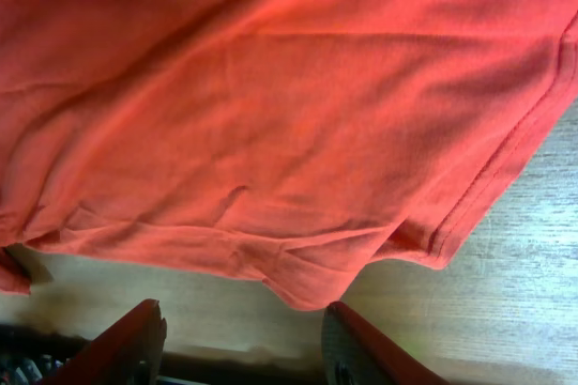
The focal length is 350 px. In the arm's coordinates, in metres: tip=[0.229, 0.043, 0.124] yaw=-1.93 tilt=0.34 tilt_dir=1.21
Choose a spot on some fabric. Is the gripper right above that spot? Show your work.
Fabric: pixel (277, 142)
Where the gripper would land: (315, 167)
Error right in the image ≈ -0.024 m
Error up in the image ≈ 0.011 m
Image right, in the arm's axes = (cos(yaw), sin(yaw)) = (cos(-1.93), sin(-1.93)) = (-0.352, -0.936)
Image up, in the arm's axes = (-sin(yaw), cos(yaw)) = (0.936, -0.352)
Move = error right * image right + error up * image up = -0.024 * (-0.352, -0.936) + 0.011 * (0.936, -0.352) = (0.019, 0.019) m
Goal = tip + move = (0.229, 0.043) + (0.019, 0.019) = (0.248, 0.062) m
Length of the move = sqrt(0.019^2 + 0.019^2) = 0.027 m
Lined up (within 0.02 m)? 0.027 >= 0.02, so no
